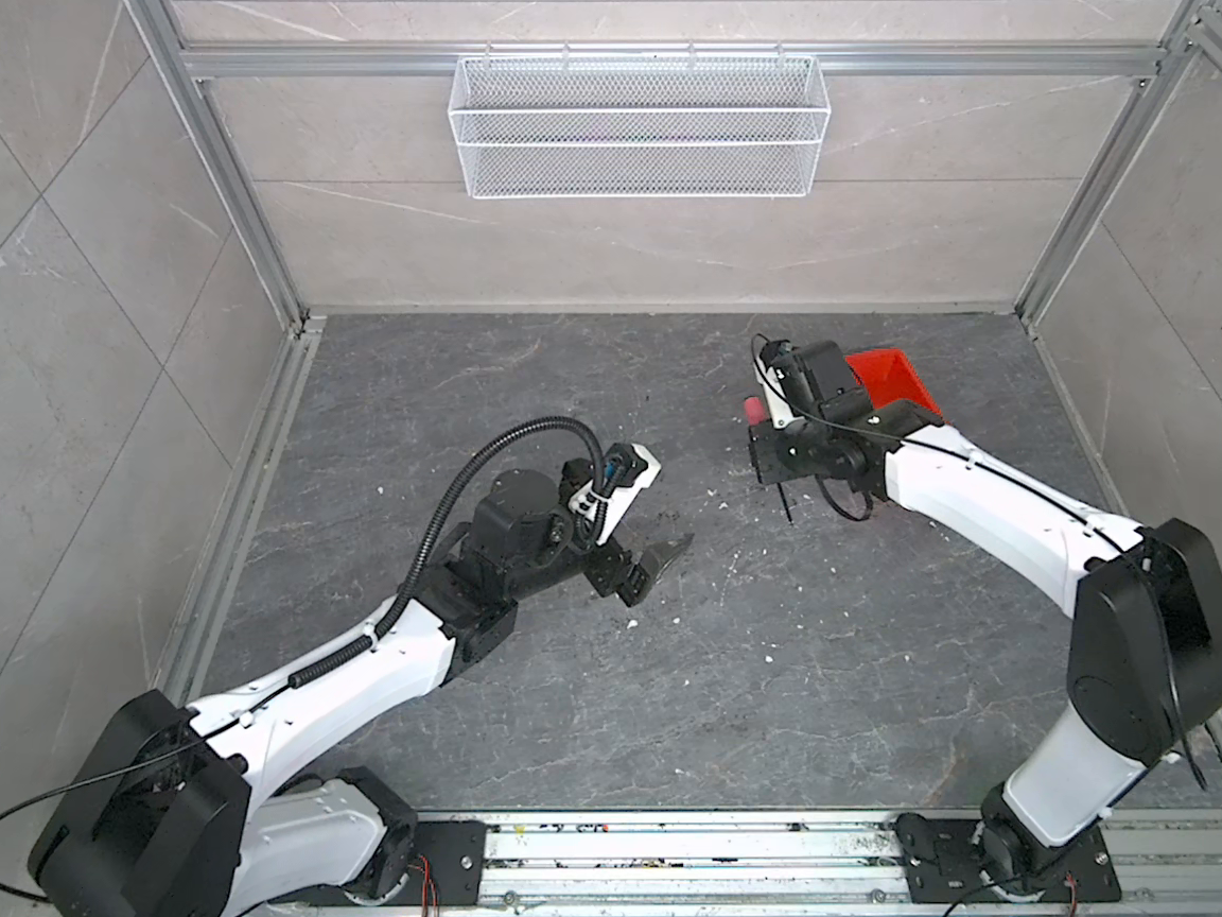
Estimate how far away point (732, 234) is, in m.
1.17
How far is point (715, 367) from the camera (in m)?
1.17
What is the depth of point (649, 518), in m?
0.99
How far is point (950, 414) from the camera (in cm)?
111.4
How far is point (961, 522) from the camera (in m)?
0.58
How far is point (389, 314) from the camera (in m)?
1.24
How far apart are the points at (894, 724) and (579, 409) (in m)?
0.56
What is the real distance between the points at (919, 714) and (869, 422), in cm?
39.5
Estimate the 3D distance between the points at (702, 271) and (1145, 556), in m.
0.80
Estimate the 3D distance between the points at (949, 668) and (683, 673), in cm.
30.2
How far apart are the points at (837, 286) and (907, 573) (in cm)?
48.5
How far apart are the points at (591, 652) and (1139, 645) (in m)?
0.57
